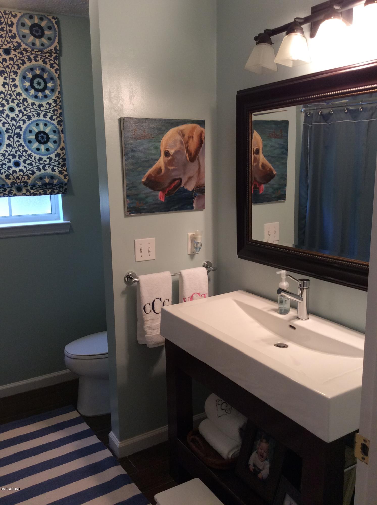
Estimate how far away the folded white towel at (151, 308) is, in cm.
238.8
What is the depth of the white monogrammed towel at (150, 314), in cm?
238.8
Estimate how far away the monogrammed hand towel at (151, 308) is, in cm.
238.8
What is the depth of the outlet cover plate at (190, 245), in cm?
253.9
